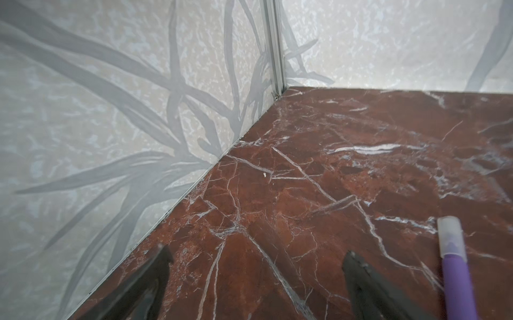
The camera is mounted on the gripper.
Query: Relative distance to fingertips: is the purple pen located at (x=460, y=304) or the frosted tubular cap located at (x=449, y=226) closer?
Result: It's the purple pen that's closer.
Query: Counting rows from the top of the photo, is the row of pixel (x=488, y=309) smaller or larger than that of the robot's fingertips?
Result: The row number is larger for pixel (x=488, y=309).
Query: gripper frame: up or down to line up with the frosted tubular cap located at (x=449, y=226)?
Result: It's down.
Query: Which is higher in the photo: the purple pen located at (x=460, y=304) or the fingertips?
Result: In the photo, the fingertips appear higher than the purple pen located at (x=460, y=304).
